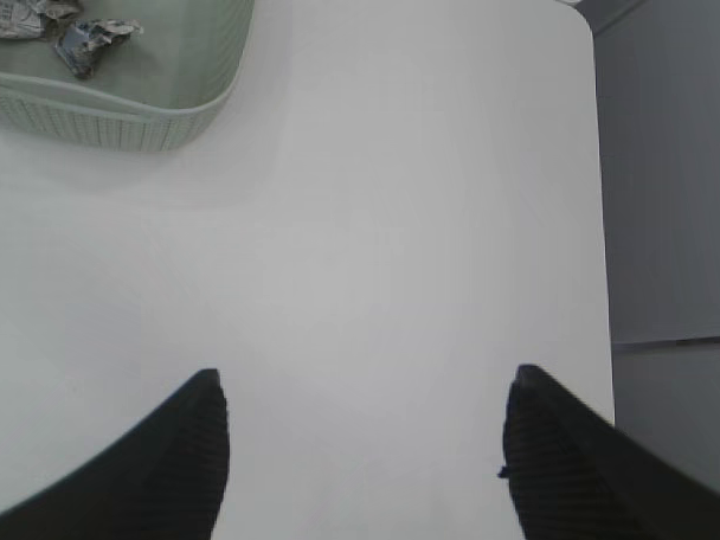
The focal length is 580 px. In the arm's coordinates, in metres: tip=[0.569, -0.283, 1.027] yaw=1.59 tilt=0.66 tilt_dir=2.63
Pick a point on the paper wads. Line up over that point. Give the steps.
Paper wads: at (89, 37)
Spot straight below the gripper: (205, 354)
Gap right in the image ≈ -0.070 m
Gap up in the image ≈ 0.178 m
Image right, in the arm's axes = (cos(yaw), sin(yaw)) = (cos(1.59), sin(1.59)) = (-0.019, 1.000)
Image up, in the arm's axes = (-sin(yaw), cos(yaw)) = (-1.000, -0.019)
Move = gap right × image right + gap up × image up = -0.070 × (-0.019, 1.000) + 0.178 × (-1.000, -0.019) = (-0.177, -0.073) m
Goal = tip + move = (0.569, -0.283) + (-0.177, -0.073) = (0.392, -0.356) m
Distance to move = √((-0.177)² + (-0.073)²) = 0.191 m
Lined up already (within 0.02 m)? 0.191 ≥ 0.02, so no
